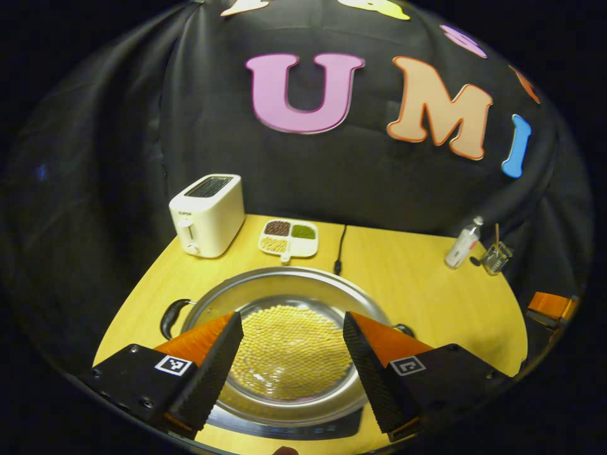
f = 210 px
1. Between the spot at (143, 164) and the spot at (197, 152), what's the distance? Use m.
0.302
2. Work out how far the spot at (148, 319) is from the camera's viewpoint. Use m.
0.281
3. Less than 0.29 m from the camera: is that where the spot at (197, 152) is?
No.
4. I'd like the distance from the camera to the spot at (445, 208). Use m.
0.514
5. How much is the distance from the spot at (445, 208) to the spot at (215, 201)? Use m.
0.649
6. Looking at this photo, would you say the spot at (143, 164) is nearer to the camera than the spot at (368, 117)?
No.
